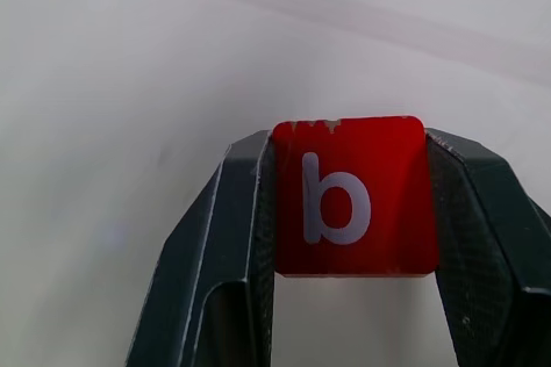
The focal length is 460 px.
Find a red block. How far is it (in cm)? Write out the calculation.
Pixel: (356, 215)
Opposite edges: (352, 119), (357, 275)
Span in the image = √((357 − 352)² + (275 − 119)²) = 156 px
Physical span ≈ 3.1 cm
Depth = focal length × physical span / span in the image = 460 × 3.1 / 156 = 9.1 cm
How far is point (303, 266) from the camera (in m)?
0.09
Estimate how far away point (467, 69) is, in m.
0.14
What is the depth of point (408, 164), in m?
0.09
